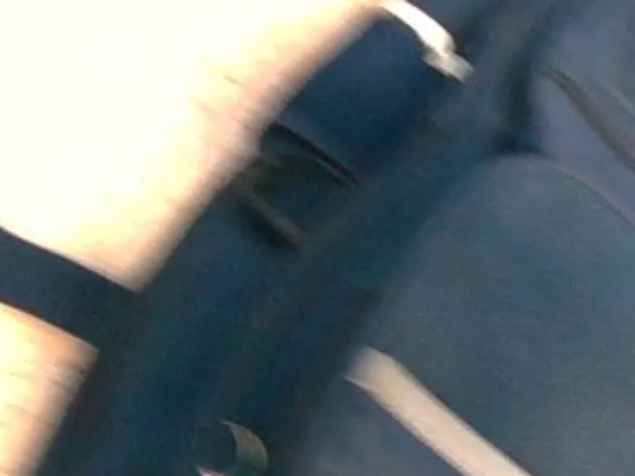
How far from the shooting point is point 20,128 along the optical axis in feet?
1.014

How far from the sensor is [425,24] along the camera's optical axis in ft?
1.136

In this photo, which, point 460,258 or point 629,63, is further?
point 629,63

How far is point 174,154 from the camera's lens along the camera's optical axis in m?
0.328

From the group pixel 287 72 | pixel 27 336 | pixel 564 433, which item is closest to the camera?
pixel 564 433

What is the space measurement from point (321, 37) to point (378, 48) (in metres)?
0.054

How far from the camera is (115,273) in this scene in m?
0.299

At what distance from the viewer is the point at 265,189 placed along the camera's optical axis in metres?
0.310

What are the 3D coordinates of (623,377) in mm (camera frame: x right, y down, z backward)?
(81, 37, -213)

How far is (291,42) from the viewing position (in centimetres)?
37.5

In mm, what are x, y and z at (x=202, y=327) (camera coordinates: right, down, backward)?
(-35, 29, -270)

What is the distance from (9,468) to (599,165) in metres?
0.213

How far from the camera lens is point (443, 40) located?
0.340 metres

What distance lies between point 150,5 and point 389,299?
203 mm

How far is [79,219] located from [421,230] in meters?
0.139

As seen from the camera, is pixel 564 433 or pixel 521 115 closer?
pixel 564 433

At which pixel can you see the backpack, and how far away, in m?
[592,442], 0.201 m

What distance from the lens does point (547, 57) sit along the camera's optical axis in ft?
0.999
